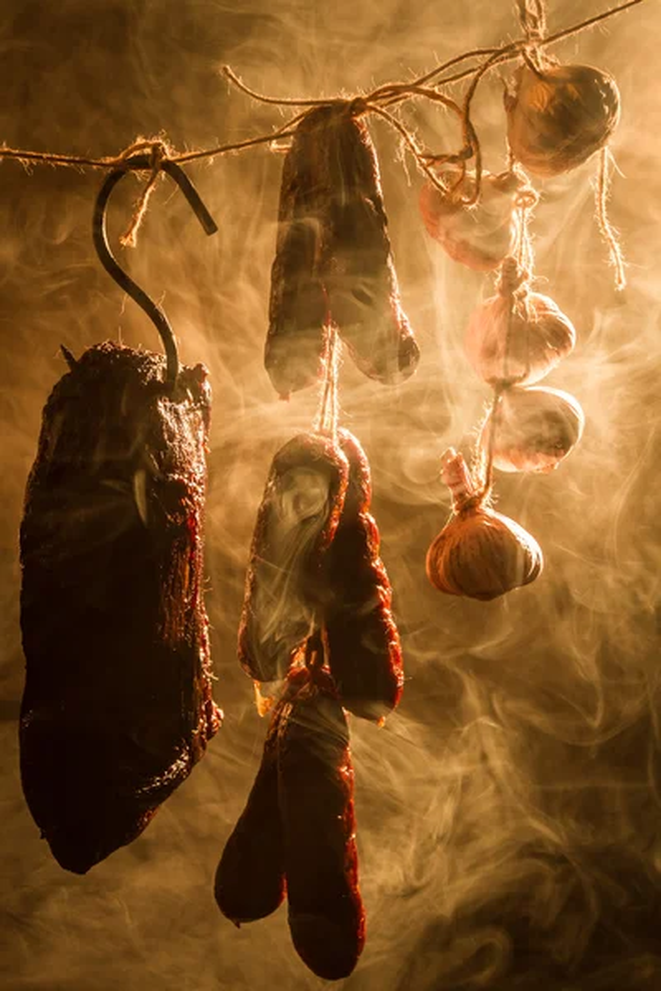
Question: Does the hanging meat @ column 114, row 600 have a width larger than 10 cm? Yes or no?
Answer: no

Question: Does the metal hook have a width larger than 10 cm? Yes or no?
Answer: no

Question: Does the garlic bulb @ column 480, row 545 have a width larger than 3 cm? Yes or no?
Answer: yes

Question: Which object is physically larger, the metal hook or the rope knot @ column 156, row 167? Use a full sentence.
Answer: Between the rope knot @ column 156, row 167 and the metal hook, the physically larger object is the metal hook.

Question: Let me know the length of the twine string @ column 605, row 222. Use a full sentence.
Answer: The real-world length of the twine string @ column 605, row 222 comes to approximately 7.8 cm.

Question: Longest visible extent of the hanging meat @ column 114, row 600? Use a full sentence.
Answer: From one end to the other, the hanging meat @ column 114, row 600 is roughly 23.3 cm.

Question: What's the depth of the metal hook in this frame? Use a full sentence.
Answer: From the viewpoint of this photo, the metal hook is 47.9 cm away.

